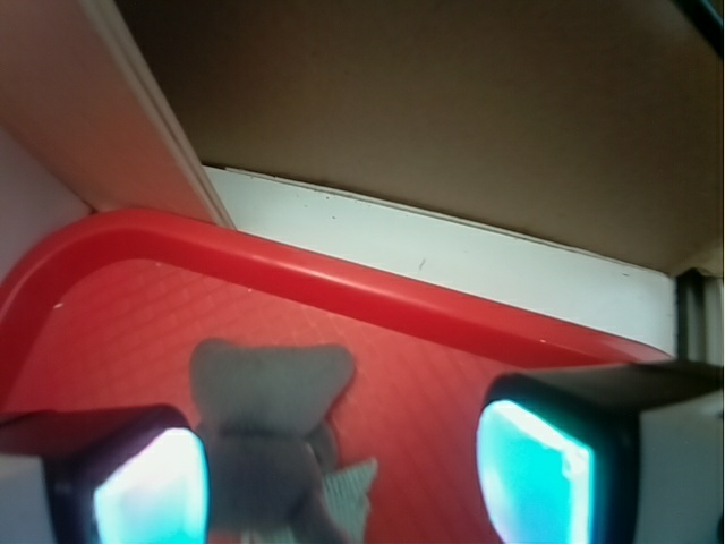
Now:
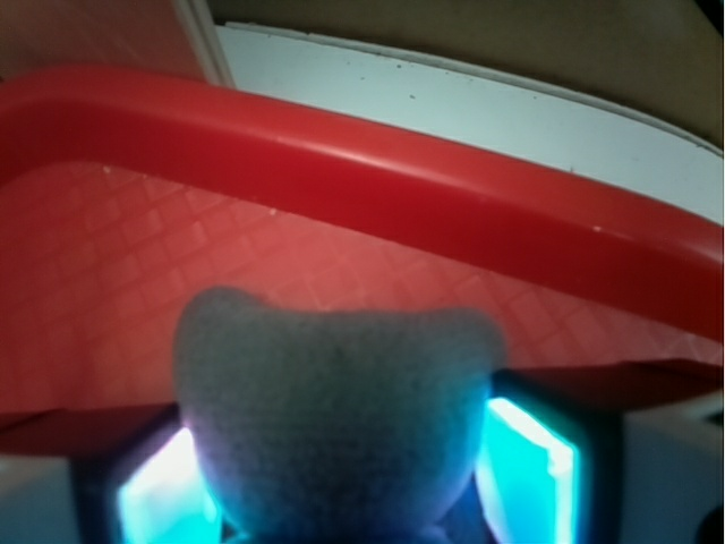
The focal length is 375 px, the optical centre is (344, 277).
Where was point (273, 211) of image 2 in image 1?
[250, 290]
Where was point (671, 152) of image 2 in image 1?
[498, 245]
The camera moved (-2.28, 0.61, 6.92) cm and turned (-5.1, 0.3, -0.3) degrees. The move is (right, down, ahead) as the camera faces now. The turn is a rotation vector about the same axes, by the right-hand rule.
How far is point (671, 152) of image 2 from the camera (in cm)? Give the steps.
Match in image 1: (498, 245)
Lens distortion: too large to triangulate
Depth ≈ 9.5 cm
